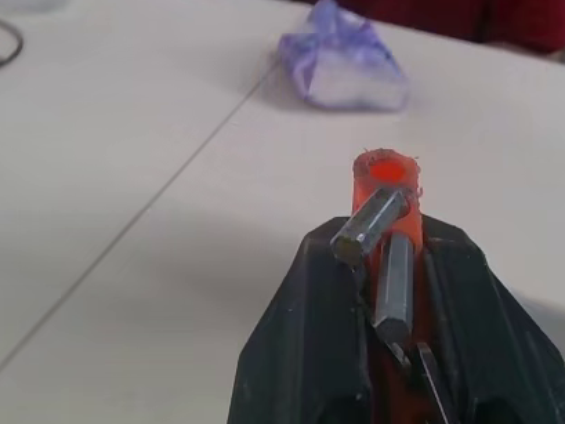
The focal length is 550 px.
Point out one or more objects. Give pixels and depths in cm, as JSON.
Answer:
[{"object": "hex key holder", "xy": [383, 314], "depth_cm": 6.7}]

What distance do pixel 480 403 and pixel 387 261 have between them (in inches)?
0.89

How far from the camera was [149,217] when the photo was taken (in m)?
0.343

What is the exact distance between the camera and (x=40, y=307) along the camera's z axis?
0.284m

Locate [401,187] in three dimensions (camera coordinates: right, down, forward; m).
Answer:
(0.019, -0.004, 0.087)

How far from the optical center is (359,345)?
6.2 centimetres

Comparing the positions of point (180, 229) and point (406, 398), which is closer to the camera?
point (406, 398)

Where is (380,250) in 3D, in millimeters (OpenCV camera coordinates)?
(14, 6, 77)

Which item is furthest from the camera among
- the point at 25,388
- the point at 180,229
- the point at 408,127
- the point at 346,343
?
the point at 408,127

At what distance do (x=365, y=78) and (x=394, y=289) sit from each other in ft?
1.300

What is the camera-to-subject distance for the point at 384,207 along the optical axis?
7.7 centimetres

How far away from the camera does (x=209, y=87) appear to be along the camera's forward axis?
1.578 ft

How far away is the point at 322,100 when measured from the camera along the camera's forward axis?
1.478 feet

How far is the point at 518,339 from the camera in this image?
0.064 meters

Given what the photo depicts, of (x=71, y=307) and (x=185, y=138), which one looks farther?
(x=185, y=138)

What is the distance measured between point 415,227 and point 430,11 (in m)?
0.785

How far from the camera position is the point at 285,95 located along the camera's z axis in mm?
482

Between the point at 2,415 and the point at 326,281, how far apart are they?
0.222 meters
